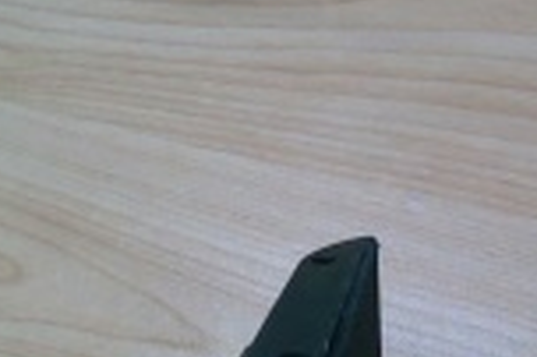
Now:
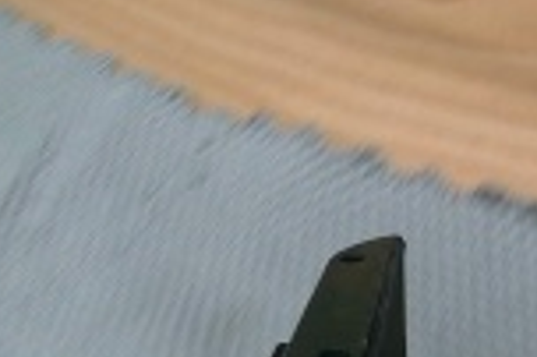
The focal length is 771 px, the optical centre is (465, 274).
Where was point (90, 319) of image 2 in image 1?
out of view
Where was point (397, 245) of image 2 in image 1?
on the gripper
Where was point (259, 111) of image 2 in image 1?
out of view
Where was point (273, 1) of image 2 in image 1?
out of view
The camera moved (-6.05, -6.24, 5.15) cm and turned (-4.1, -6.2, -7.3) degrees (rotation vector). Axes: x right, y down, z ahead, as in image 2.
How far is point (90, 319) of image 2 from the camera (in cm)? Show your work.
In image 1: out of view, so can't triangulate
Depth ≈ 14.8 cm
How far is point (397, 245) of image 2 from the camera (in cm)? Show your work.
In image 1: it moves with the camera, so can't triangulate
Depth ≈ 10.2 cm
